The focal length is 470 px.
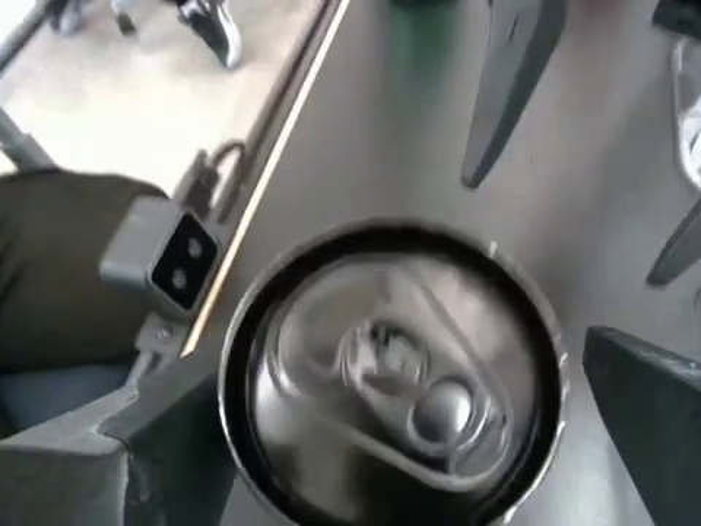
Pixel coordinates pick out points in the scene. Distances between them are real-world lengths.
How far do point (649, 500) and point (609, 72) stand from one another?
1.087 ft

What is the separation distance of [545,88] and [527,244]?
0.13 meters

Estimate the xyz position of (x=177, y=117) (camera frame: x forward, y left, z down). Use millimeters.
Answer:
(1460, 521, -440)

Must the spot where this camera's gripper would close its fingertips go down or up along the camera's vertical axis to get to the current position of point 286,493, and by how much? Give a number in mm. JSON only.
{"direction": "down", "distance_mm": 19}

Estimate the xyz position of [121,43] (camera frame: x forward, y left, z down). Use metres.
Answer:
(1.683, 0.792, -0.764)

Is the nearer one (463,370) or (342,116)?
(463,370)

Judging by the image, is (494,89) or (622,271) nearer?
(494,89)

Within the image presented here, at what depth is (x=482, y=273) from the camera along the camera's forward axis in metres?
0.09

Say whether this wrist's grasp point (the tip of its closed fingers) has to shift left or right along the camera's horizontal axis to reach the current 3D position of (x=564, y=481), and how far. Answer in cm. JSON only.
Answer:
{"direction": "right", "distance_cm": 7.7}

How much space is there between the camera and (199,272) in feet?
0.80

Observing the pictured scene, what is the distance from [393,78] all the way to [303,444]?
1.039 feet

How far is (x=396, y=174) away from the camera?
29.8cm

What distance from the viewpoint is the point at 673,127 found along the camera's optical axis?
0.29 meters

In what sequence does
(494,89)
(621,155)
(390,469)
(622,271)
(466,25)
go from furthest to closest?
(466,25) > (621,155) > (622,271) > (494,89) > (390,469)

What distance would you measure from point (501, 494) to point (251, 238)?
22.9 centimetres

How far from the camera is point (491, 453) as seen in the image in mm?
77

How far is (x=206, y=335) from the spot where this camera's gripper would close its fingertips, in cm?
17.2

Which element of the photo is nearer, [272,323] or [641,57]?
[272,323]

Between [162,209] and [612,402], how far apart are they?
20.2 centimetres

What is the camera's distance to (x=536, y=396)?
81mm

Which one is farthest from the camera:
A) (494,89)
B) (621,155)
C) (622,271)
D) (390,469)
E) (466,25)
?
(466,25)

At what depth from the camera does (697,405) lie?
0.223ft

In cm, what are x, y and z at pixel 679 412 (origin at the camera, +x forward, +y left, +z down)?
(7.2, -5.3, 2.4)

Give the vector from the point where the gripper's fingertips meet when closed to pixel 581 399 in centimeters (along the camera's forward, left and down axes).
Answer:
(10.8, -9.3, 4.6)

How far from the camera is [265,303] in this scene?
0.287ft

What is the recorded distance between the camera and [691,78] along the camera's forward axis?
308 millimetres

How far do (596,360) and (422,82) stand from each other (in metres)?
0.29
